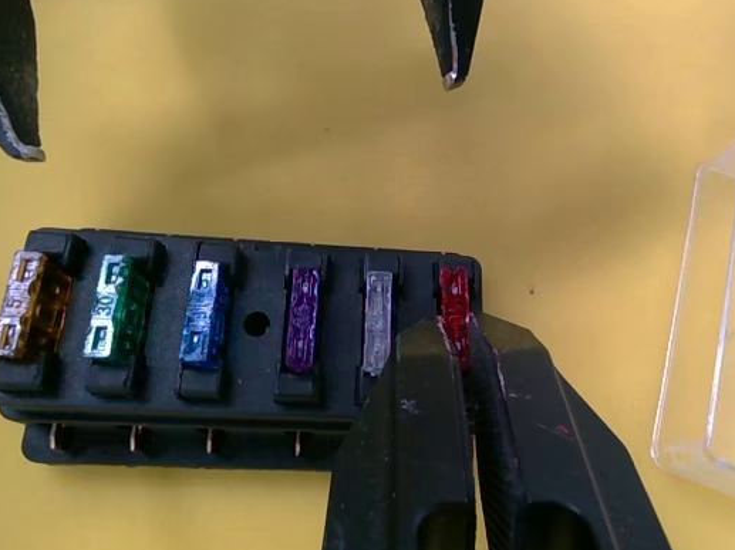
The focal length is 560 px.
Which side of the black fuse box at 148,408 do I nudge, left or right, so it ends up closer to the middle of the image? left
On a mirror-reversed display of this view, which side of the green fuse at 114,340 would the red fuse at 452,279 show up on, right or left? left
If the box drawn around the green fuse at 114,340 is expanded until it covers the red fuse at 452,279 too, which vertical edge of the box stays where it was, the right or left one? left
